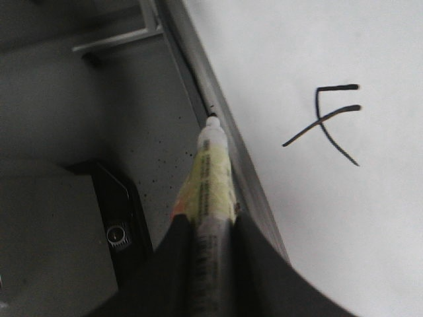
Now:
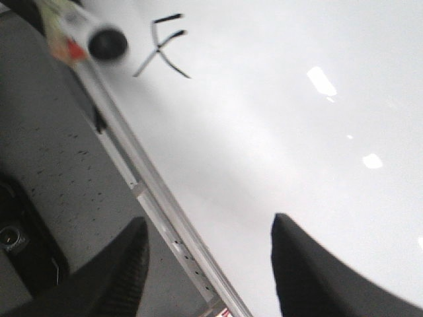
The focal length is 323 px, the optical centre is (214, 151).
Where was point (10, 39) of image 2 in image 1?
[155, 55]
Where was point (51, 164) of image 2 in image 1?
[164, 175]
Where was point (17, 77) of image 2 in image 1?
[153, 91]
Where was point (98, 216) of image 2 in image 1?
hidden
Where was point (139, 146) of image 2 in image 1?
[269, 223]
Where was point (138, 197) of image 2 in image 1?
hidden
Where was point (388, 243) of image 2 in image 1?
out of view
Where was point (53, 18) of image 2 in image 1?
moved
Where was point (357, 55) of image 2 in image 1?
out of view
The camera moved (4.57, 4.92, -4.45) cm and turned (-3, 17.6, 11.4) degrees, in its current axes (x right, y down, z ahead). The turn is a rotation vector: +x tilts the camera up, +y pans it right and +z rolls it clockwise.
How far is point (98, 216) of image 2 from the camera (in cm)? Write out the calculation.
Match in image 1: hidden, so can't triangulate
Depth ~ 106.2 cm
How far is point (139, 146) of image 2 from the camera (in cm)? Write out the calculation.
Match in image 1: (269, 223)
Lens distortion: small
With the camera's turn undone = (269, 223) rotated by (3, -17.6, -11.4) degrees = (181, 203)
Parallax in y = 203 - 146 = 57 px
Pixels from centre = 203 - 151 = 52 px
Depth = (focal length * move down - pixels from centre * move ahead) / parallax = (323 * 4.92 - 52 * (-4.45)) / 57 = (1589.16 - (-231.4)) / 57 = 1820.56 / 57 = 31.9 cm
